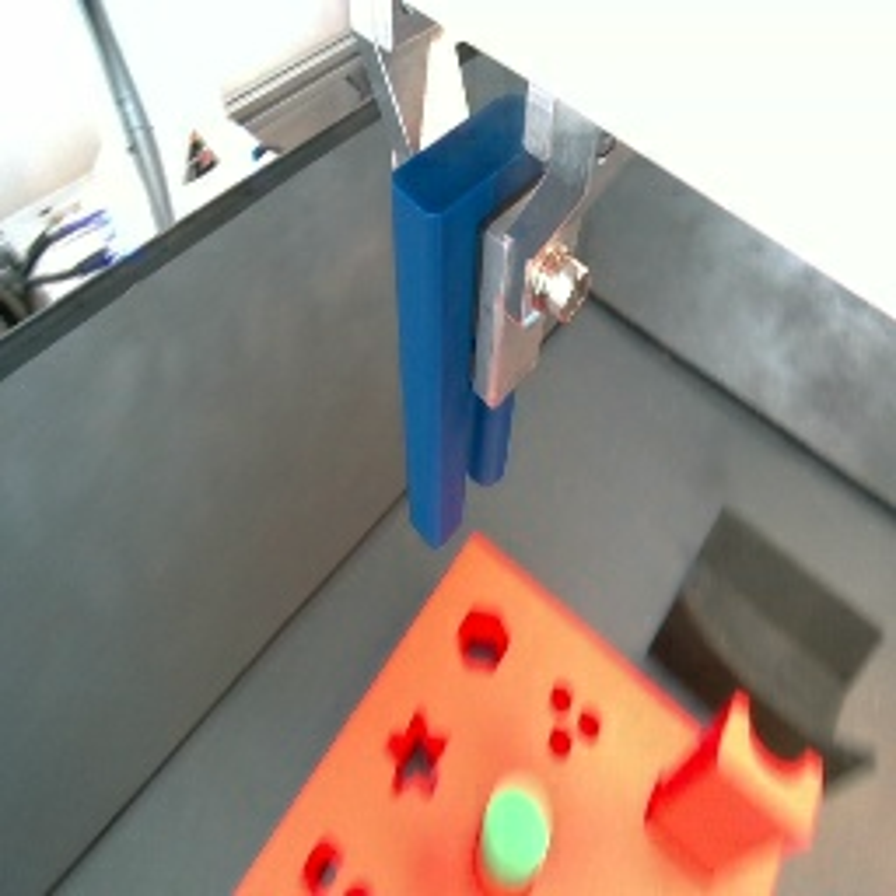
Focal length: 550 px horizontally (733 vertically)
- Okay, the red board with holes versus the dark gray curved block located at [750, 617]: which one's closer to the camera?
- The red board with holes.
